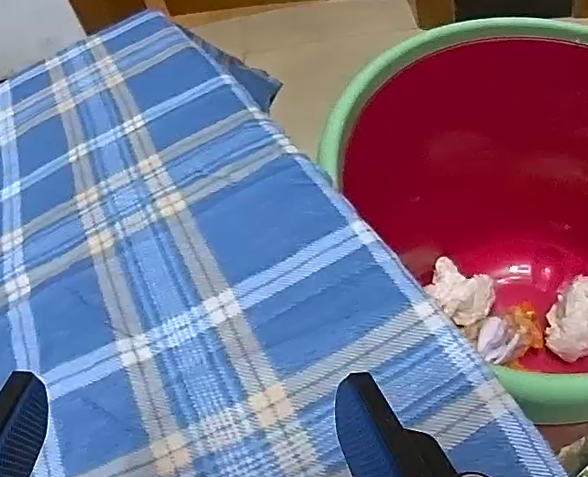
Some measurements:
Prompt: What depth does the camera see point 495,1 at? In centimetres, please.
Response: It's about 122.4 cm away.

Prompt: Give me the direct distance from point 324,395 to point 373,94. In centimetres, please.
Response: 19.0 cm

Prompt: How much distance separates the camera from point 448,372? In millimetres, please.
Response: The camera is 168 mm from point 448,372.

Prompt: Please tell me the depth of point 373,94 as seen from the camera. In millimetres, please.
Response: I'd estimate 302 mm.

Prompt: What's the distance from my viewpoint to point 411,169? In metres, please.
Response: Looks like 0.356 m.

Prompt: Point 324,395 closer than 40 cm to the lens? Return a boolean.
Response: True

